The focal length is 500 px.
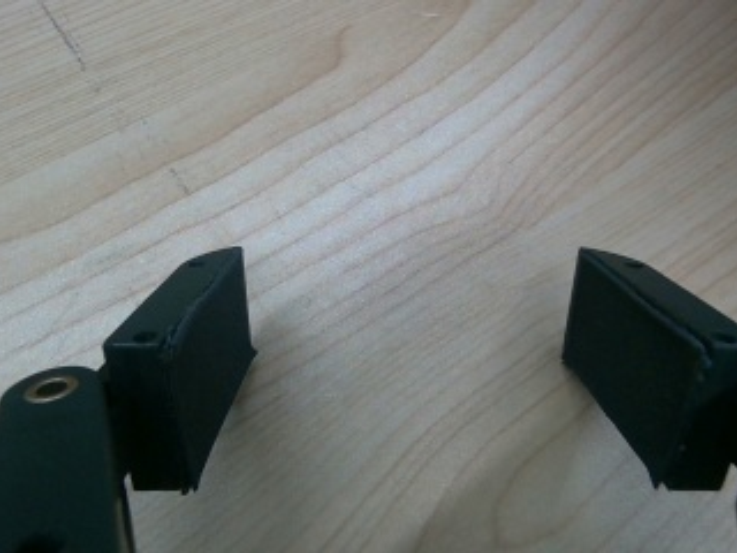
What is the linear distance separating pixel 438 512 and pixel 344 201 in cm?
7.3

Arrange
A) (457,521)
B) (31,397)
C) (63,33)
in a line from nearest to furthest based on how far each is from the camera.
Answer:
1. (31,397)
2. (457,521)
3. (63,33)

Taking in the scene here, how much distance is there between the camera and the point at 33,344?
10.7 cm

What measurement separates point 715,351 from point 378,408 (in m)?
0.06

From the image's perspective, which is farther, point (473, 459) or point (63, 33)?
point (63, 33)

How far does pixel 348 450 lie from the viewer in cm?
9.8

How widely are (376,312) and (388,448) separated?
0.095 feet

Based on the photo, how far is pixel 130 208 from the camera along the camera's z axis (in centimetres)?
12.3

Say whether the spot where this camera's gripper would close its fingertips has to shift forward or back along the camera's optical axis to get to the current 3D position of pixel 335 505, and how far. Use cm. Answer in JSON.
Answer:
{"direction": "back", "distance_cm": 2.0}

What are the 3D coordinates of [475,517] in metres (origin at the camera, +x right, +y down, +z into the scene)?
(0.020, 0.045, 0.092)

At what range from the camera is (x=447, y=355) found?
10.7 centimetres

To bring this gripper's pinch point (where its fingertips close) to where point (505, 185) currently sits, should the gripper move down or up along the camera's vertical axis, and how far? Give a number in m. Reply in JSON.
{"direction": "up", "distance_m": 0.031}

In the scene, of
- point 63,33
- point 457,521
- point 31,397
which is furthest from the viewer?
point 63,33

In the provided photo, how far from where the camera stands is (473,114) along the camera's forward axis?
138mm

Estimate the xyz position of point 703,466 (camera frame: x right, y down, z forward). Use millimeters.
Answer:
(47, 27, 70)

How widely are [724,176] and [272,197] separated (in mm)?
117

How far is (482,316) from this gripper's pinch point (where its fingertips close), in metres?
0.01

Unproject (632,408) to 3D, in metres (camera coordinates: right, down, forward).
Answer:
(0.041, 0.021, 0.077)

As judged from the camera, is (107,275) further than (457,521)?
Yes

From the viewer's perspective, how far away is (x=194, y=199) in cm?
12.5

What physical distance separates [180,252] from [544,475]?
9.2cm

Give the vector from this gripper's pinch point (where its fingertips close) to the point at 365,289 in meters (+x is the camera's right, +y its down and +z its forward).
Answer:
(-0.011, -0.005, 0.000)

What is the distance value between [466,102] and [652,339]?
9.0 cm

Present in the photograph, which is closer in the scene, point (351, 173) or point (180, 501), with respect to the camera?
point (180, 501)

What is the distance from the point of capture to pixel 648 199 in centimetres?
12.5

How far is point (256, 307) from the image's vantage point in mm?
111

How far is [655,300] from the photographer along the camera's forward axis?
7.4 cm
